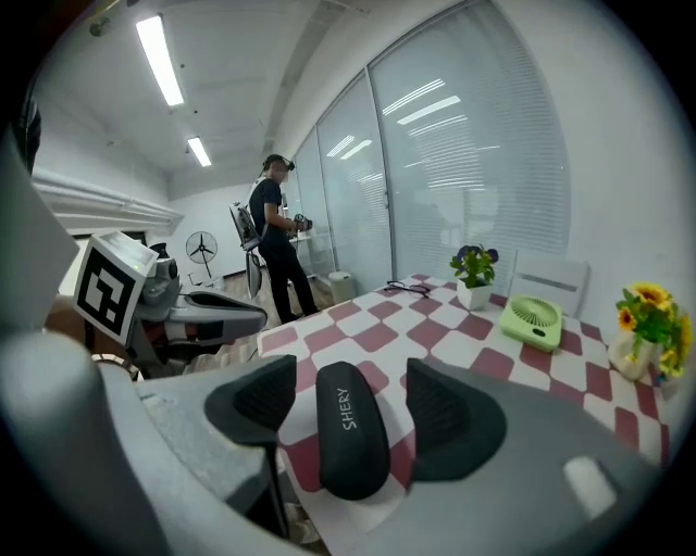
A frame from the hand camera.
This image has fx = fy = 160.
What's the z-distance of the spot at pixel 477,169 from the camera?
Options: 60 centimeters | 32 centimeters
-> 60 centimeters
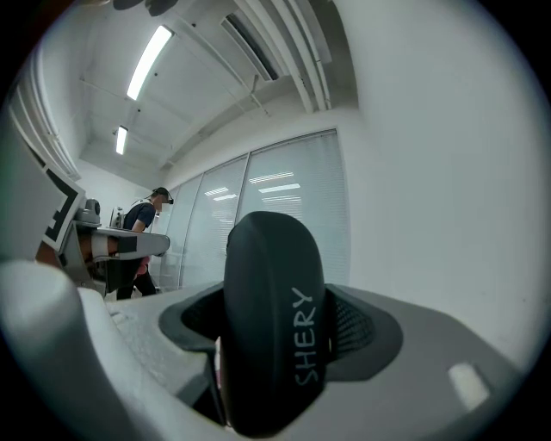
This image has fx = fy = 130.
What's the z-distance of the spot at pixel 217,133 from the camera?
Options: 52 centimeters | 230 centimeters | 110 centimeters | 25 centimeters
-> 230 centimeters
